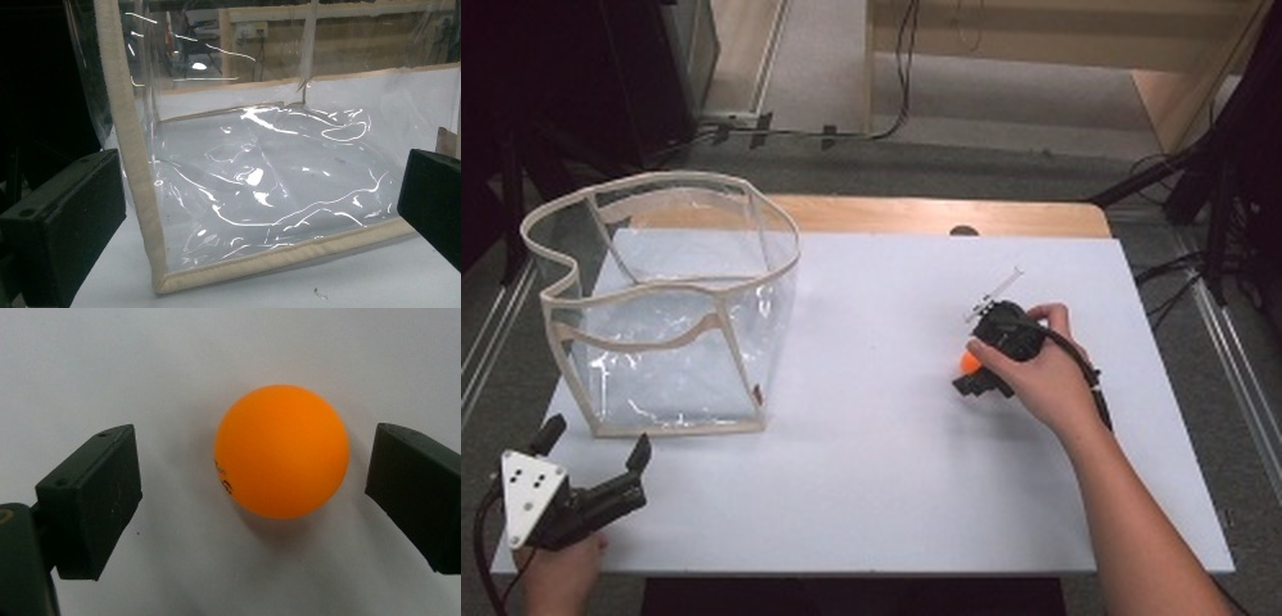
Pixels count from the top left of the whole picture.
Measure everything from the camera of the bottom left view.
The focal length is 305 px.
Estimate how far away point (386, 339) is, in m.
0.114
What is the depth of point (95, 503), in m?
0.069
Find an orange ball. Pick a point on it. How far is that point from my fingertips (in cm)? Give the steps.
Where the fingertips would meet: pixel (257, 465), depth ~ 11.2 cm
Orange ball: pixel (279, 451), depth ~ 7.9 cm
Forward = object depth - fingertip depth = 7.9 - 11.2 = -3.3 cm
Right of the fingertips ~ 0.4 cm
Down from the fingertips ~ -0.6 cm
Distance = sqrt(forward**2 + right**2 + down**2) = sqrt((-3.3)**2 + 0.4**2 + (-0.6)**2) = 3.4 cm
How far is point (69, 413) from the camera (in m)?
0.119
